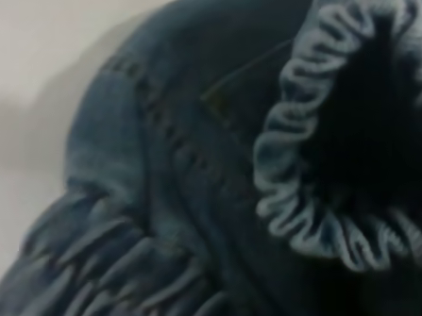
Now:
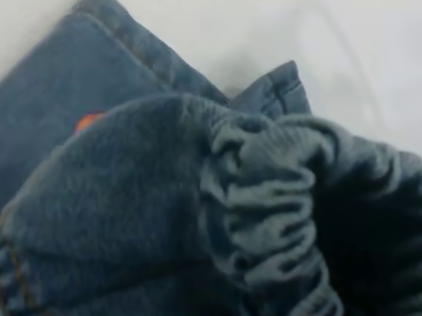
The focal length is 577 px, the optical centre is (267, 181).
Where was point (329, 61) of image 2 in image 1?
out of view
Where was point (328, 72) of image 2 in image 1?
out of view
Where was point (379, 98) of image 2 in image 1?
out of view
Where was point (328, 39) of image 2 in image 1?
out of view
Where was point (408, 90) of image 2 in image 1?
out of view
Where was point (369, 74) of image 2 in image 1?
out of view
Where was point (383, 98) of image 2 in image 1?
out of view
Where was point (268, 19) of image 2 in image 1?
out of view
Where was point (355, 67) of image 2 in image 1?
out of view
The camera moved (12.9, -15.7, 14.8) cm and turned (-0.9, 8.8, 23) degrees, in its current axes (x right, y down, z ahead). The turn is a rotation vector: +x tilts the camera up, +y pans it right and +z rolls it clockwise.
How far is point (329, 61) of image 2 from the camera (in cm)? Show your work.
Same point in image 1: out of view, so can't triangulate
Depth: about 34.1 cm
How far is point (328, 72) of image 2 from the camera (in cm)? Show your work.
Same point in image 1: out of view, so can't triangulate
Depth: about 34.0 cm
